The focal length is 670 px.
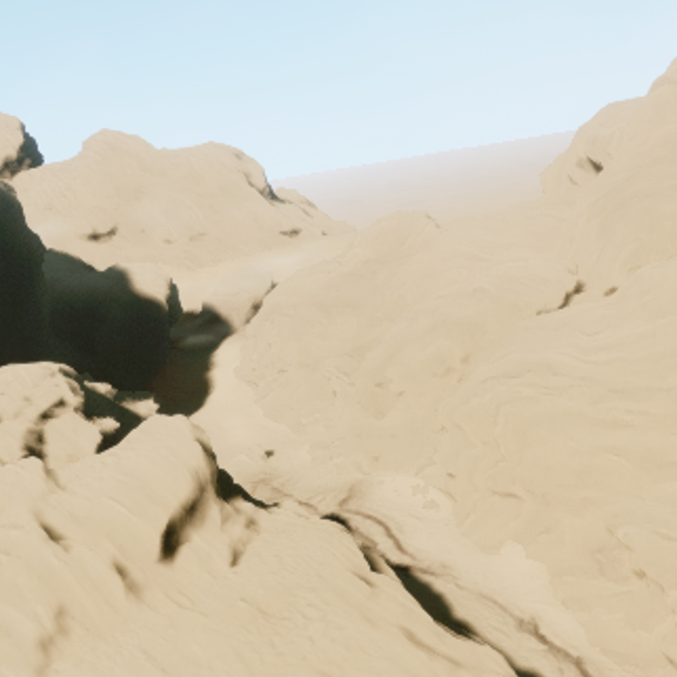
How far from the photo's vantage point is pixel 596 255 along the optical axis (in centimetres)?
4704

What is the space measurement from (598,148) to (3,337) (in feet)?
173

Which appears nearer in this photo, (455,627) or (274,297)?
(455,627)

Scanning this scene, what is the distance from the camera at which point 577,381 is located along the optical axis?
37.4 m

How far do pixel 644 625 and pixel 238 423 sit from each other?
3635 centimetres

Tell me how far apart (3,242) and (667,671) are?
56.8 m

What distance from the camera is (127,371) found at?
227 feet

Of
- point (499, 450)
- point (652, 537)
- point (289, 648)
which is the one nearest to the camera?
point (289, 648)

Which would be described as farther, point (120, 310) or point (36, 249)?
point (120, 310)

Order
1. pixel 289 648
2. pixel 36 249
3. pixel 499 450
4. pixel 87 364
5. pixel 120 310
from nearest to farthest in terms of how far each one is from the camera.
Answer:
pixel 289 648 → pixel 499 450 → pixel 36 249 → pixel 87 364 → pixel 120 310

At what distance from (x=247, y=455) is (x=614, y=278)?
28057 mm

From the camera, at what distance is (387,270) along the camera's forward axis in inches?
2244

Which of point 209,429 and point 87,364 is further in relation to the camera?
point 87,364

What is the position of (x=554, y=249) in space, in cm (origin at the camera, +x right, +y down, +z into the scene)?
(1487, -653, 5160)

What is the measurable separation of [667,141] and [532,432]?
24271 millimetres

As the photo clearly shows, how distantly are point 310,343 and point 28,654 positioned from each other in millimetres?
38494

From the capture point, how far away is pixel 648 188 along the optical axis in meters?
45.6

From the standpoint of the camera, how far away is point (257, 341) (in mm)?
63073

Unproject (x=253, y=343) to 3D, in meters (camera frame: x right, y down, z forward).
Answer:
(-8.47, 0.47, 63.82)

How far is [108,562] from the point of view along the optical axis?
1001 inches

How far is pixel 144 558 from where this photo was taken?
26.4m

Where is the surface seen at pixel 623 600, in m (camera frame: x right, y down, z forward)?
(11.96, 11.33, 32.73)

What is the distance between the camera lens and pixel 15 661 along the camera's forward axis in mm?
20992
